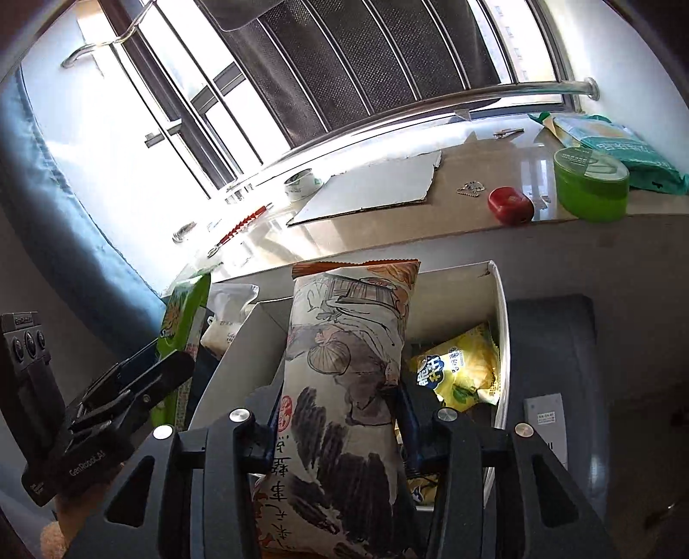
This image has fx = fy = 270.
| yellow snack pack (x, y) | <461, 370> |
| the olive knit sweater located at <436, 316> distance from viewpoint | not in the image |
